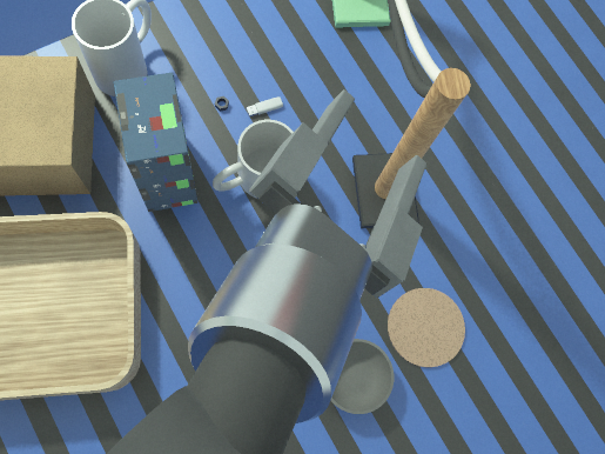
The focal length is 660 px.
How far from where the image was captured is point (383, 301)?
31.30 inches

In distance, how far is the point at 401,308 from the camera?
79.0 cm

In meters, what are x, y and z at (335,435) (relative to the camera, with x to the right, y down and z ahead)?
(0.037, 0.233, 0.749)

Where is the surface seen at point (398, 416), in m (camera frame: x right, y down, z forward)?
(0.110, 0.216, 0.761)

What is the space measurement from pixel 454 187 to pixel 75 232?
0.466 m

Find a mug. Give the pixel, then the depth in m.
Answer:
[108,29], 0.801 m

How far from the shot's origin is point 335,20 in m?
0.884

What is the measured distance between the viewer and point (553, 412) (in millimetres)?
778

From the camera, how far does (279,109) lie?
0.850 m

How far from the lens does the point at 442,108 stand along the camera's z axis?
573mm

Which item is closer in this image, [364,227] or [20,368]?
[20,368]

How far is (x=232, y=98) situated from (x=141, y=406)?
38.8cm

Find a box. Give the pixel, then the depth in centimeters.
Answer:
[155, 140], 65.0 centimeters

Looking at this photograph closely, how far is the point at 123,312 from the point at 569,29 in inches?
27.86

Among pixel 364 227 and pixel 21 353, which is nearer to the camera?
pixel 21 353

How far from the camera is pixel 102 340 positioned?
752mm

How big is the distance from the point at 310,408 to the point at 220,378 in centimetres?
5.4

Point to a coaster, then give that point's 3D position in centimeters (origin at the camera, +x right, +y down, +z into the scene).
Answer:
(425, 327), at (14.6, 11.9, 78.7)

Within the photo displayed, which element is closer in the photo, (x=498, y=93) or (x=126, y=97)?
(x=126, y=97)

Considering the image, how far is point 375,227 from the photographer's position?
43.6cm
